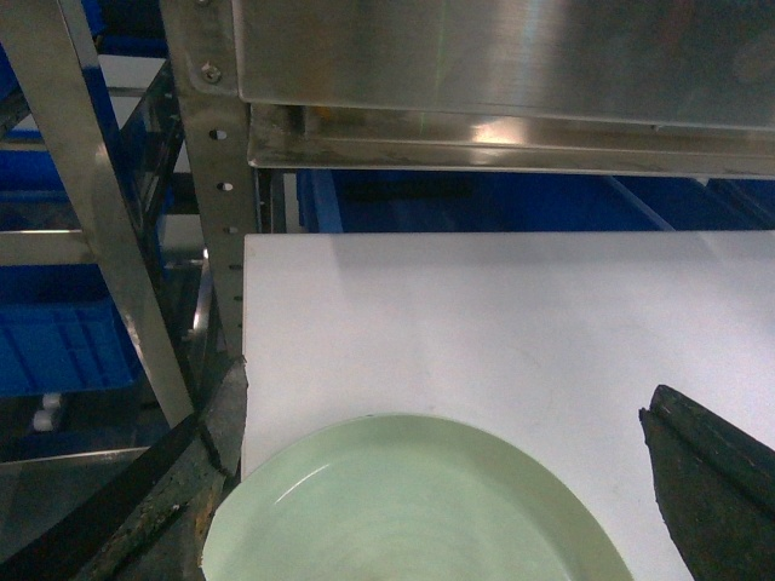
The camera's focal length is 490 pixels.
The off-center distance of the green plate from the gripper centerline is 0.8 centimeters to the left.
In the gripper frame, the vertical correction needed to align with the green plate is 12.9 centimeters down.
Along the gripper's pointing direction, the green plate lies ahead of the fingertips by 7.1 centimeters.
